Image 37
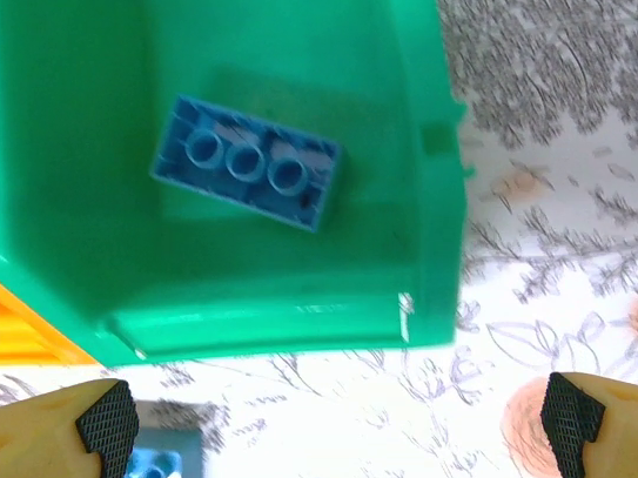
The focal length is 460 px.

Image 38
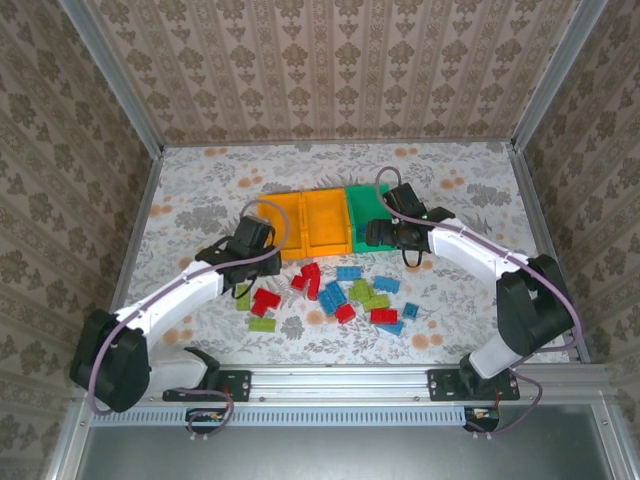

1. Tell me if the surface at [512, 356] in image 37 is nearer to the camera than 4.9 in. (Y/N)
N
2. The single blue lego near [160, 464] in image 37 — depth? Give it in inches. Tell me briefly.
I'd say 6.9 in.
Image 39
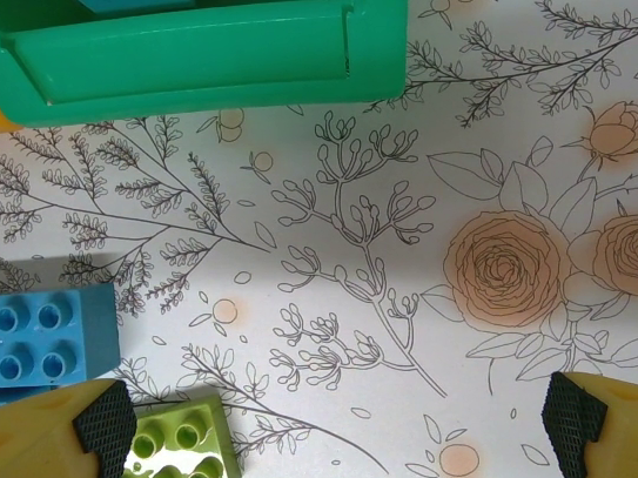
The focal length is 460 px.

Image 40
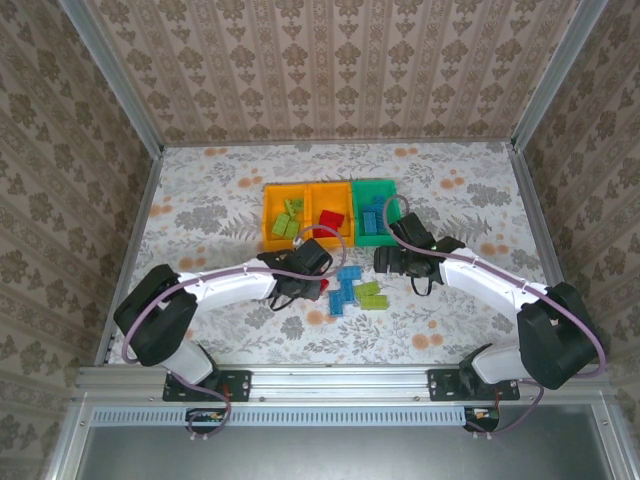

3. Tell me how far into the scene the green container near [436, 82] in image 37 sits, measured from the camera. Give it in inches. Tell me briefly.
About 3.9 in.
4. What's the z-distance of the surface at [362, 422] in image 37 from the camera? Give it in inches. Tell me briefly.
I'd say 7.1 in.
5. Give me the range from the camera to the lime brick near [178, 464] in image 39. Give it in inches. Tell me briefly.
Approximately 6.3 in.
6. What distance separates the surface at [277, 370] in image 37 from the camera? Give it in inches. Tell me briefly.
Approximately 7.3 in.
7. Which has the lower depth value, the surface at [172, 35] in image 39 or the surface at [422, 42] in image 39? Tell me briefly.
The closer one is the surface at [172, 35] in image 39.
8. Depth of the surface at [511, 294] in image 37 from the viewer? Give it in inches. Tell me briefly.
6.6 in.
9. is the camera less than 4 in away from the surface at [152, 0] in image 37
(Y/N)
N
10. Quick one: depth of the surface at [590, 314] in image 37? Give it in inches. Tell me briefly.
About 6.4 in from the camera.
